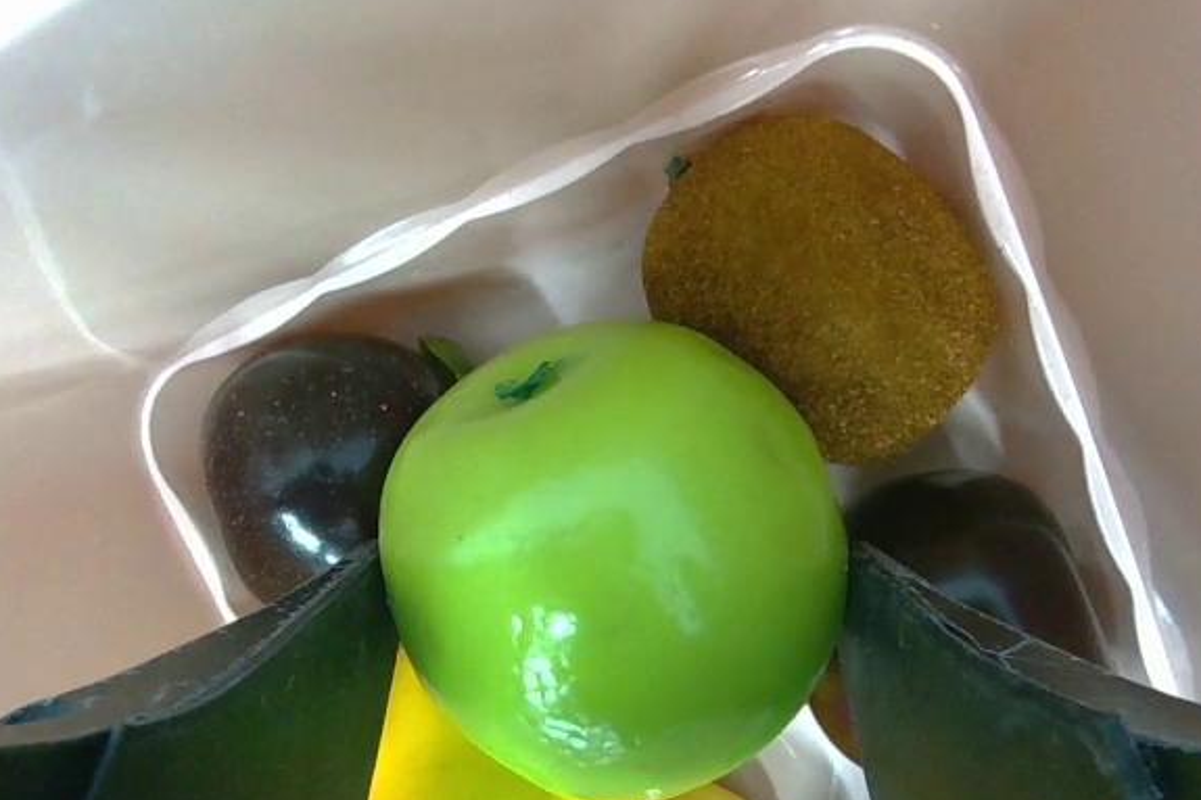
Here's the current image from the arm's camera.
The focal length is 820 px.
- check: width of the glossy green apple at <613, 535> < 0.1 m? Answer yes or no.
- yes
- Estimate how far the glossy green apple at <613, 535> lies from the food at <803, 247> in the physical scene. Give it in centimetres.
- 6.2 cm
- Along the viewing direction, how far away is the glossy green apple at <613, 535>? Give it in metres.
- 0.109 m
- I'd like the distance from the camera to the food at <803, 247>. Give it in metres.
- 0.136 m
